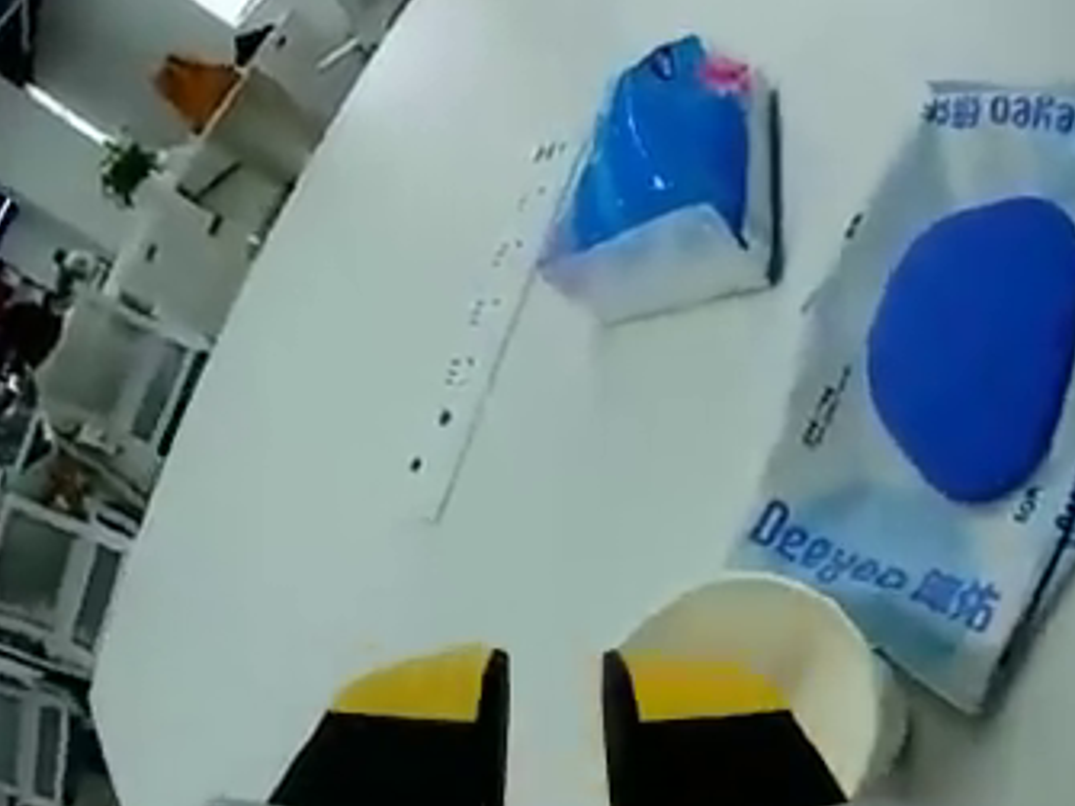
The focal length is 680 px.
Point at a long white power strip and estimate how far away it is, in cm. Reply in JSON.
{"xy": [479, 332], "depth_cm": 42.7}
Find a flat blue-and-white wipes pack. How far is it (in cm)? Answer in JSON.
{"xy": [980, 370], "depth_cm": 20.0}
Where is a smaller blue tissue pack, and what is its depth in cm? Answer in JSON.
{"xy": [665, 178], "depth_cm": 29.6}
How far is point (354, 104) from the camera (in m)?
0.923
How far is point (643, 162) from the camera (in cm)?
30.2
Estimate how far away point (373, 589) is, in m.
0.381
